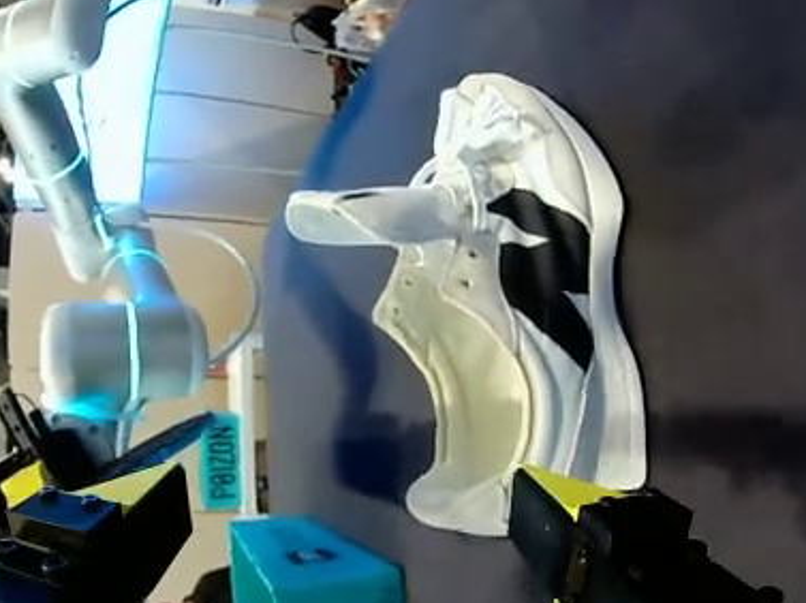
If I tell someone standing where the camera is to look right of the white sneaker to find the white padded tongue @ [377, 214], is that correct advice?
No.
In a swap of the white padded tongue and the white sneaker, is the white sneaker's trip across the image toward the left or right?
Left.
